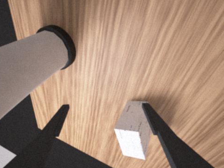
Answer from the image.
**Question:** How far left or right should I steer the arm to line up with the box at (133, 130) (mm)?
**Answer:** 47 to the right

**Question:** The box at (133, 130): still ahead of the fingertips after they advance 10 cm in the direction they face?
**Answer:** No.

